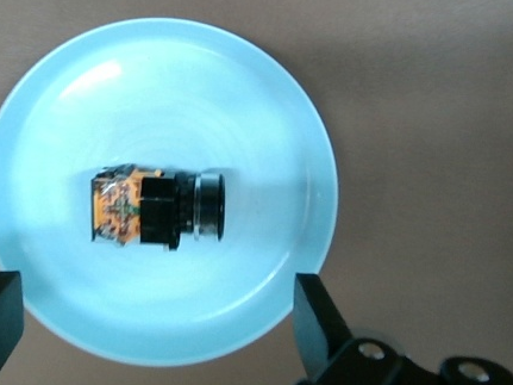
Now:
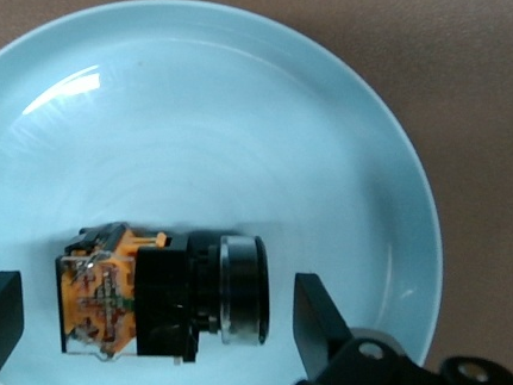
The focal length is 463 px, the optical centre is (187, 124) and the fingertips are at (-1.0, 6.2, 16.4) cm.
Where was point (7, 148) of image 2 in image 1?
[57, 110]
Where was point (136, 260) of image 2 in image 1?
[141, 182]
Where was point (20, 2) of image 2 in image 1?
[69, 14]
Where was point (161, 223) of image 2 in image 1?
[158, 165]
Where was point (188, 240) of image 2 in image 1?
[175, 175]
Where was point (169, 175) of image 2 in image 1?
[164, 134]
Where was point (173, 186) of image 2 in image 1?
[167, 141]
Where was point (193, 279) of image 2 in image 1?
[177, 198]
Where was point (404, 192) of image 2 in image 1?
[318, 154]
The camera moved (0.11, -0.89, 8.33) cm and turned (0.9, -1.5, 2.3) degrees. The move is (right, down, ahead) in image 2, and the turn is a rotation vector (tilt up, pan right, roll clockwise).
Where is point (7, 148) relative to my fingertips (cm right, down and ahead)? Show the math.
In image 1: (57, 110)
Lens distortion: small
With the camera's turn undone = (57, 110) rotated by (-0.9, 1.5, -2.3) degrees = (70, 122)
Shift in x = 70 − 7 = 63 px
Pixels from centre = 70 − 187 = -117 px
Depth = (focal length × move right − pixels from centre × move ahead) / shift = (463 × 0.11 − (-117) × 8.33) / 63 = (50.93 − (-974.61)) / 63 = 1025.54 / 63 = 16.3 cm
Right of the camera = (x − centre x) × depth / focal length = (7 − 187) × 16.3 / 463 = -6.3 cm
Down from the camera = (y − centre y) × depth / focal length = (148 − 124) × 16.3 / 463 = 0.8 cm
Offset = (right, down, depth) − fingertips = (-6.3, 0.8, 16.3) − (-1.0, 6.2, 16.4) = (-5.3, -5.4, -0.1) cm
Would closing now pinch that exact spot? no
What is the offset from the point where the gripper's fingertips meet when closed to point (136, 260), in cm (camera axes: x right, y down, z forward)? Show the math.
In image 1: (141, 182)
Lens distortion: small
With the camera's turn undone = (141, 182) rotated by (-0.9, 1.5, -2.3) degrees = (156, 191)
Shift in y = 191 − 260 = -69 px
Pixels from centre = 191 − 124 = 67 px
Depth = (focal length × move down − pixels from centre × move ahead) / shift = (463 × (-0.89) − 67 × 8.33) / (-69) = (-412.07 − 558.11) / (-69) = -970.18 / (-69) = 14.1 cm
Right of the camera = (x − centre x) × depth / focal length = (136 − 187) × 14.1 / 463 = -1.6 cm
Down from the camera = (y − centre y) × depth / focal length = (260 − 124) × 14.1 / 463 = 4.1 cm
Offset = (right, down, depth) − fingertips = (-1.6, 4.1, 14.1) − (-1.0, 6.2, 16.4) = (-0.6, -2.1, -2.3) cm
Would closing now pinch that exact spot? no
